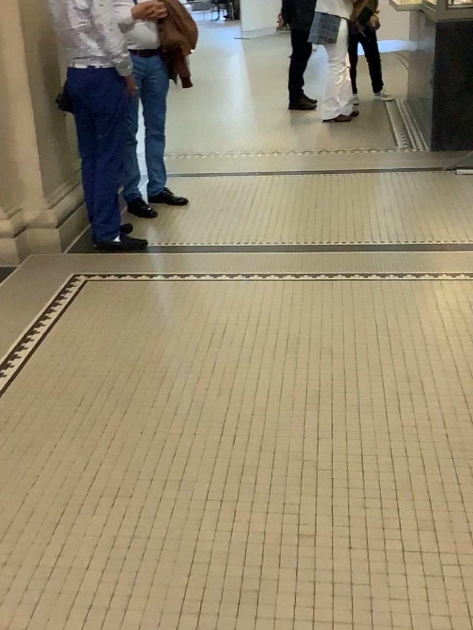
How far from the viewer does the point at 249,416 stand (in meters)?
2.90

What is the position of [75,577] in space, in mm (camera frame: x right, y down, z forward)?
(-406, 666, 2188)

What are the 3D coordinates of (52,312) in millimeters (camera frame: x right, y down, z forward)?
(-831, -11, 3831)

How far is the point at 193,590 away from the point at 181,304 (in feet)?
6.17

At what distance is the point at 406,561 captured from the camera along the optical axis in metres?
2.21

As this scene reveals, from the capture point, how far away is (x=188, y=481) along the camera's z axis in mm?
2568

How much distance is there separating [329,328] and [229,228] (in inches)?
56.8

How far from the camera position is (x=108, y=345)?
3.49 meters

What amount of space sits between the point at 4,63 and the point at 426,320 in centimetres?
245

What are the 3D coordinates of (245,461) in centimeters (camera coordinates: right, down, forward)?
(3, 45, 266)

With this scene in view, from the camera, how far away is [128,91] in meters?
4.40

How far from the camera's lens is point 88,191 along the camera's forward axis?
178 inches

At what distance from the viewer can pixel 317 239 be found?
4603 millimetres

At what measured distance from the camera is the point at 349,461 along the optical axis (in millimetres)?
2639

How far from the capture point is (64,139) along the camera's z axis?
4.90m
